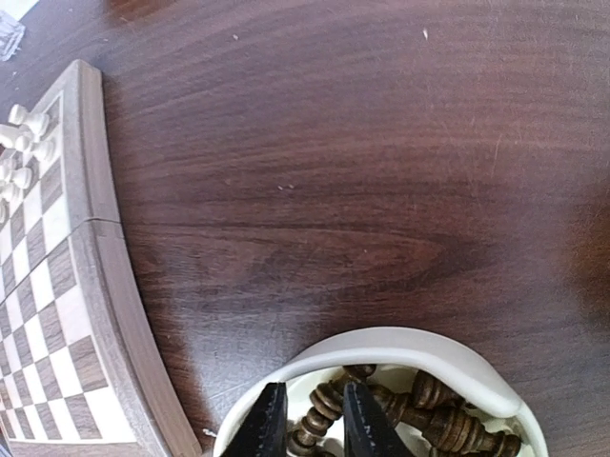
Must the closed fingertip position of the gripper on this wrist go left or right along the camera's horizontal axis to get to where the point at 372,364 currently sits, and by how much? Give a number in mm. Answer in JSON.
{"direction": "right", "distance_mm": 19}

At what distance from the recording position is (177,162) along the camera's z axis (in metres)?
0.17

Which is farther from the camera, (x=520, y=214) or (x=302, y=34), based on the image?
(x=302, y=34)

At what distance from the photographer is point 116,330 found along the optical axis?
13.6cm

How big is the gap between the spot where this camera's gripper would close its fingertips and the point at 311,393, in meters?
0.01

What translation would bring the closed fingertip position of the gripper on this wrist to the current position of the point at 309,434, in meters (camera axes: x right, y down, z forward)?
(-0.002, 0.022, 0.009)

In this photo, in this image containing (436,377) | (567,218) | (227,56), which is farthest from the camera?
(227,56)

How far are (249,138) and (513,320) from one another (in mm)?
146

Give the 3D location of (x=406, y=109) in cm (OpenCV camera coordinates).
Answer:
(4.3, -5.1, 13.3)

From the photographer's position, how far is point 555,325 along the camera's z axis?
0.10m

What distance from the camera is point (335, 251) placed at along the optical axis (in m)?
0.14

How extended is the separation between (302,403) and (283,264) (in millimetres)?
60

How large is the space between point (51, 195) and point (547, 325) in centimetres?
28.1

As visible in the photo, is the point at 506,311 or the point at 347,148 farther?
the point at 347,148

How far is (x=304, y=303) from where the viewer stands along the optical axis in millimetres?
136

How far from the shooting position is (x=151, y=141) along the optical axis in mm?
173

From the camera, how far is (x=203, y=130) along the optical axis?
0.16 meters

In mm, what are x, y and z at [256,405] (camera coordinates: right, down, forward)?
(-14, 48, 76)

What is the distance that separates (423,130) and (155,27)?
0.672 feet

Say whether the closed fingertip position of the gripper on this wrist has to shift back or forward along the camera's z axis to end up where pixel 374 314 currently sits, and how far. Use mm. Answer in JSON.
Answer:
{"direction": "forward", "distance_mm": 36}

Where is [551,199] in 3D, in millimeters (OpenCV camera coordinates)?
(103, -11, 111)

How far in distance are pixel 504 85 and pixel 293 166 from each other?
0.11 m

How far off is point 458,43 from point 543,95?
48mm

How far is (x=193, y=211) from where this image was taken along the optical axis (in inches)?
6.21

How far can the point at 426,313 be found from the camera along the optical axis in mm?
122

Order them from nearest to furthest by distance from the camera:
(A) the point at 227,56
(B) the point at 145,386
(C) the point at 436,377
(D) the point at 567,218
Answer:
1. (C) the point at 436,377
2. (D) the point at 567,218
3. (B) the point at 145,386
4. (A) the point at 227,56
